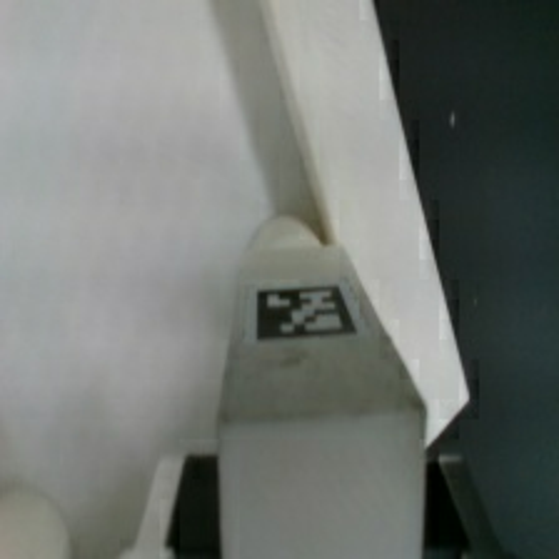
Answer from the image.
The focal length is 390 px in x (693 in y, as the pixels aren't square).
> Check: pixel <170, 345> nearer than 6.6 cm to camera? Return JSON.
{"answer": false}
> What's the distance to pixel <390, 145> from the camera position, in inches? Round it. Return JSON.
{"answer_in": 5}
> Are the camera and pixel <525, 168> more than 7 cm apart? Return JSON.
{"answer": true}
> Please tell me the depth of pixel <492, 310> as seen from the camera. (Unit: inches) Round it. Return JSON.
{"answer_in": 6}
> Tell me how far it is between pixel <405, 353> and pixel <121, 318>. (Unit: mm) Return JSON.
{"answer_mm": 99}
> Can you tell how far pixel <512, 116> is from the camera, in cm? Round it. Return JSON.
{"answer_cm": 15}
